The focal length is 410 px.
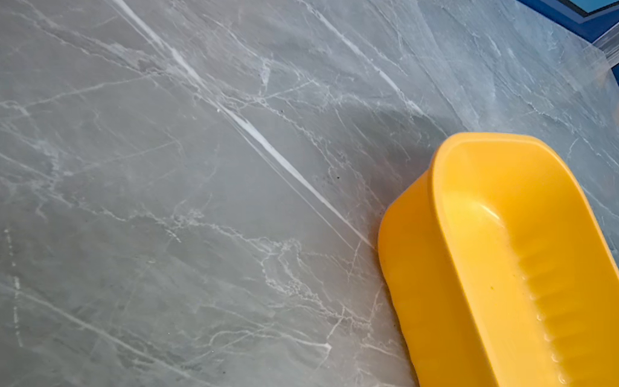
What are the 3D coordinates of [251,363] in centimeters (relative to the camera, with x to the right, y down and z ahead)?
(-2.5, 7.0, 17.7)

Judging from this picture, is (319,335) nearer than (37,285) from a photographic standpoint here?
No

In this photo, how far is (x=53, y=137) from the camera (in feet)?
0.61

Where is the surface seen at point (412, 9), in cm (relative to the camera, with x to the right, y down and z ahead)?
(9.6, -15.4, 38.4)

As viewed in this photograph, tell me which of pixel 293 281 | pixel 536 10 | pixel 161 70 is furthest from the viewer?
pixel 536 10

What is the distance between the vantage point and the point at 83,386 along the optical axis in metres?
0.15

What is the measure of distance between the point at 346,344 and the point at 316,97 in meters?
0.15

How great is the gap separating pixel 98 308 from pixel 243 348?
57mm

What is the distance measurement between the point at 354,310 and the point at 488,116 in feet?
0.83

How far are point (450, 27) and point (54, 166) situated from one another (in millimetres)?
363

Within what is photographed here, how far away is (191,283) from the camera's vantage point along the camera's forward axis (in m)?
0.18

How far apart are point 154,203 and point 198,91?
66mm

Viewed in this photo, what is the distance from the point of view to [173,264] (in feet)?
0.60

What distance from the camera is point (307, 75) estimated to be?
276 millimetres

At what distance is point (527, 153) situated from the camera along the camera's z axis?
261 millimetres

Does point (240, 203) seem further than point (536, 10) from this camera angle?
No

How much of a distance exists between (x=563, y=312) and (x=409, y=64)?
0.729 ft

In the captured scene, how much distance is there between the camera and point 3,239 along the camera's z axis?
0.16 metres

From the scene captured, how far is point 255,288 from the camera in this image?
19.4 cm

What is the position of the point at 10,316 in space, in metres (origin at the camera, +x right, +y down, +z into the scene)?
(-0.100, 0.041, 0.151)

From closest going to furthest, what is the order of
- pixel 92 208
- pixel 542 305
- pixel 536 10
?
pixel 92 208 → pixel 542 305 → pixel 536 10

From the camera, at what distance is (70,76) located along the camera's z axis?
202 millimetres

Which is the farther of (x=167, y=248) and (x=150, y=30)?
(x=150, y=30)
